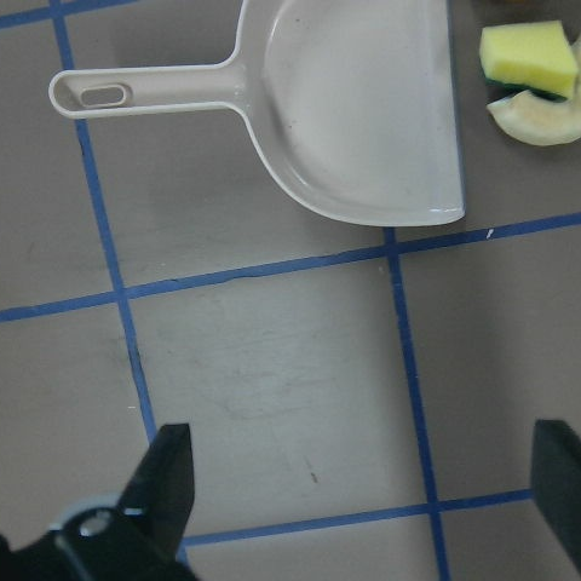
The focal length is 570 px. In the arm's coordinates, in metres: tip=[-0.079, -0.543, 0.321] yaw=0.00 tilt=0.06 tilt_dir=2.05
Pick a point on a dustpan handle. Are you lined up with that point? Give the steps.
Dustpan handle: pixel (148, 90)
Where the gripper would land: (353, 274)
Error right in the picture ≈ -0.141 m
Error up in the picture ≈ 0.141 m
Picture right, in the arm's axes = (cos(yaw), sin(yaw)) = (cos(0.00), sin(0.00)) = (1.000, 0.000)
Picture up, in the arm's axes = (-sin(yaw), cos(yaw)) = (0.000, 1.000)
Move = error right · picture right + error up · picture up = -0.141 · (1.000, 0.000) + 0.141 · (0.000, 1.000) = (-0.141, 0.141) m
New position = tip + move = (-0.079, -0.543) + (-0.141, 0.141) = (-0.220, -0.402) m
Distance to move = √((-0.141)² + 0.141²) = 0.199 m
Lined up (within 0.02 m)? 0.199 ≥ 0.02, so no
